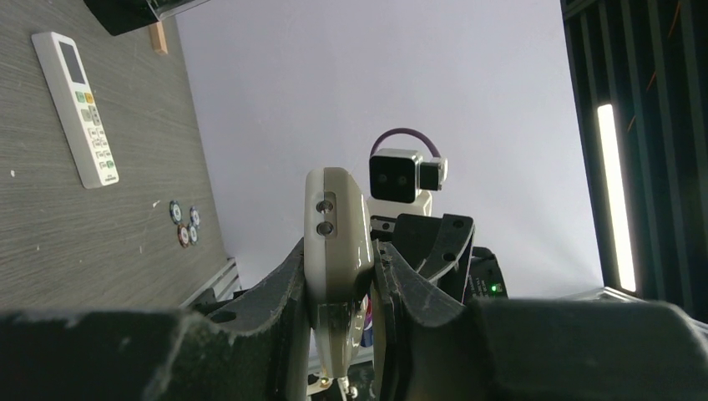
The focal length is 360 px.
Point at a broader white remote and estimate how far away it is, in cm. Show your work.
Position in the image: (75, 104)
Edge pixels: (50, 32), (104, 185)
Span in the image = √((104 - 50)² + (185 - 32)²) = 162 px
Actual span ≈ 14.8 cm
Distance = focal length · actual span / span in the image = 360 · 14.8 / 162 = 32.9 cm
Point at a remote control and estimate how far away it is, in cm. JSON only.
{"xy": [336, 225], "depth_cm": 11.1}
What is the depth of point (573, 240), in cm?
93.9
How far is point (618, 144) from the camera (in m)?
2.236
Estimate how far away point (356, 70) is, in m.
0.850
